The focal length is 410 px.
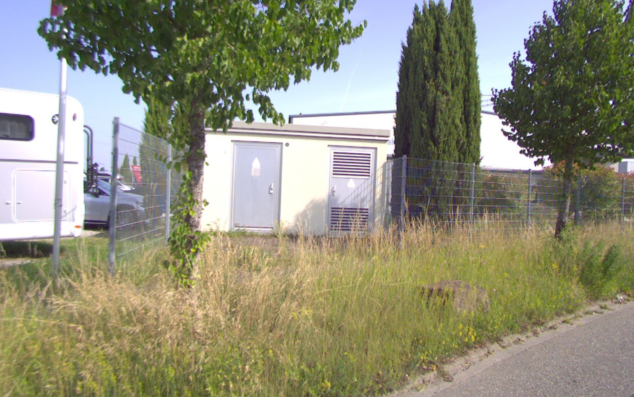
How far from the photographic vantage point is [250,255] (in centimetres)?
699

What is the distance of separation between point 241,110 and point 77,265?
4.64 m

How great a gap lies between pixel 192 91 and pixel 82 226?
645 centimetres

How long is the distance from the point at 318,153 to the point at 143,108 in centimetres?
571

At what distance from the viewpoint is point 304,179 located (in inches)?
404

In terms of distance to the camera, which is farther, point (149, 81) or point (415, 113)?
point (415, 113)

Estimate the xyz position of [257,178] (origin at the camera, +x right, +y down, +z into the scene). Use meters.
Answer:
(-1.52, -0.50, 10.45)

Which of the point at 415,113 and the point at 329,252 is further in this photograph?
the point at 415,113

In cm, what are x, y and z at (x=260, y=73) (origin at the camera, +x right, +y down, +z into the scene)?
(-38, -81, 273)

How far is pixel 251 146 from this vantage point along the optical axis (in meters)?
10.1

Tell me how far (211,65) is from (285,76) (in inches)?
19.8

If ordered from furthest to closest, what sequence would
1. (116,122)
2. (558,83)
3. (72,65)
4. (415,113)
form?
(415,113)
(558,83)
(116,122)
(72,65)

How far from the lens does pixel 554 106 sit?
6939 millimetres

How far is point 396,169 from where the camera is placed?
968 centimetres

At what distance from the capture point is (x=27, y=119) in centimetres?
688

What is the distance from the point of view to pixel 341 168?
1059 cm

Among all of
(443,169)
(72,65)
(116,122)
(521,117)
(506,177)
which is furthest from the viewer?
(506,177)

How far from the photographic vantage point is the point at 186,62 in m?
2.64

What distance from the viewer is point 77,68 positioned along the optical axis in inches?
138

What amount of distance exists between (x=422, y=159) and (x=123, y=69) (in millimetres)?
8580

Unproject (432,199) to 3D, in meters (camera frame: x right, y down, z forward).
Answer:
(3.00, 0.02, 10.57)

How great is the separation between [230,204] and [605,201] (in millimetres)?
12796

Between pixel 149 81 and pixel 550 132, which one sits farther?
pixel 550 132
